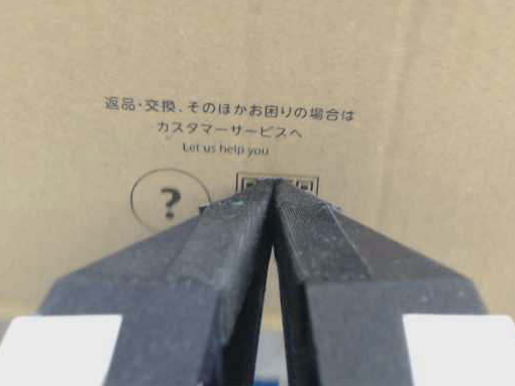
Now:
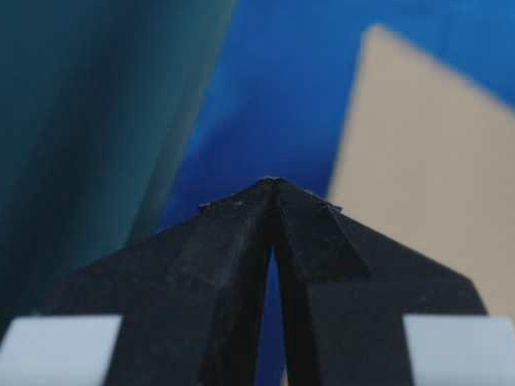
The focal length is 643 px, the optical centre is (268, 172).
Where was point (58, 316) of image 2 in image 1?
on the gripper
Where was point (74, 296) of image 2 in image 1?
on the gripper
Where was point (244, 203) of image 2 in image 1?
on the gripper
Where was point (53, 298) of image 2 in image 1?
on the gripper
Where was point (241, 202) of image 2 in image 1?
on the gripper
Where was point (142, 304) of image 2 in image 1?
on the gripper
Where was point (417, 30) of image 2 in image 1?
out of view
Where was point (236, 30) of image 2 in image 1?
out of view
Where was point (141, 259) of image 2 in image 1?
on the gripper
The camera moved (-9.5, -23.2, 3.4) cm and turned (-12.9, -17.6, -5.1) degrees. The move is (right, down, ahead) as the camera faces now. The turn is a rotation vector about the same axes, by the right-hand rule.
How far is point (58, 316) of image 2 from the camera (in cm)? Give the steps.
In image 1: it moves with the camera, so can't triangulate
Depth ≈ 7.3 cm
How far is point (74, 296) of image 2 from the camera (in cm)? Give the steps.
In image 1: it moves with the camera, so can't triangulate
Depth ≈ 7.6 cm
